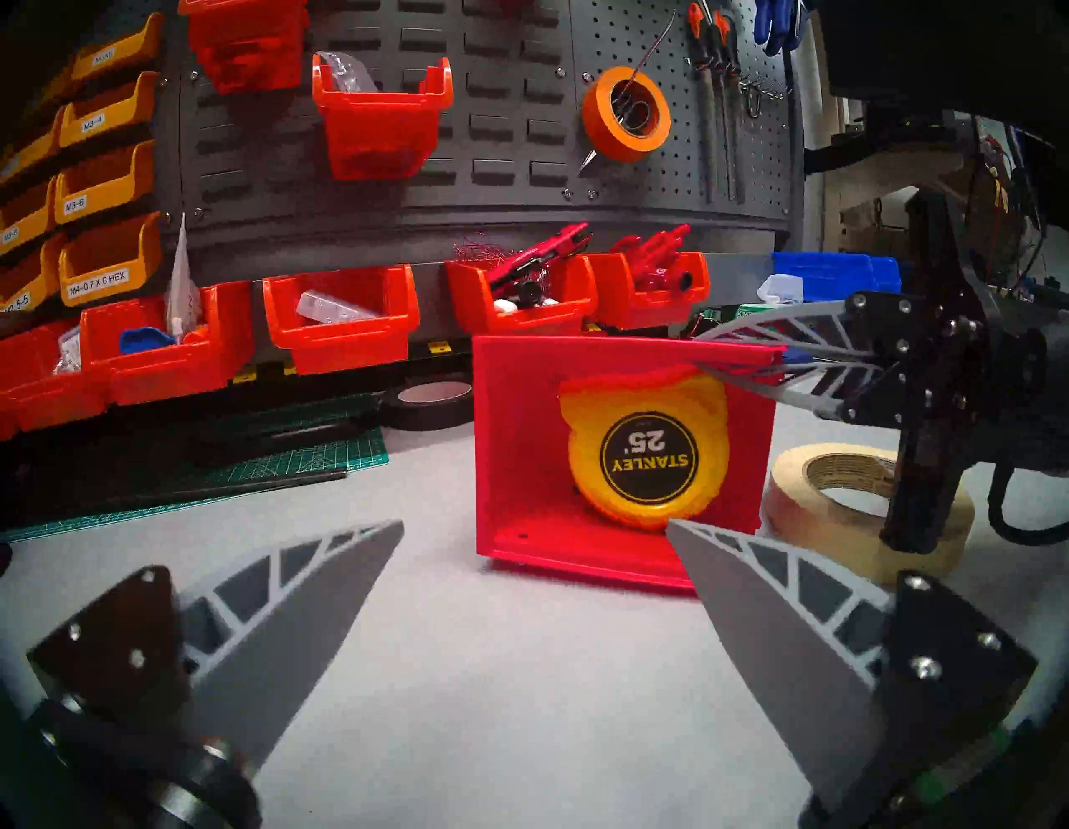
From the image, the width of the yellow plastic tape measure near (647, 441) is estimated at 0.074 meters.
